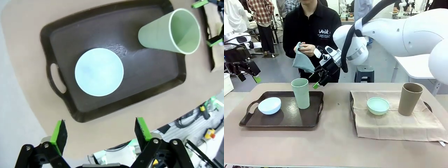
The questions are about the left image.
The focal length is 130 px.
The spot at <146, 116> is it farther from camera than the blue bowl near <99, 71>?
Yep.
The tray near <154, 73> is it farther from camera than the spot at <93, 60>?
Yep.
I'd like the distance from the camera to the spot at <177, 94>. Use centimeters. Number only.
42.5
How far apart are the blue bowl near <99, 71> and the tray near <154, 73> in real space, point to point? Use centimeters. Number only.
18.2
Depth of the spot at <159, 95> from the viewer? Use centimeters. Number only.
41.1
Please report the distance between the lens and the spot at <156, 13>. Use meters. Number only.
0.323
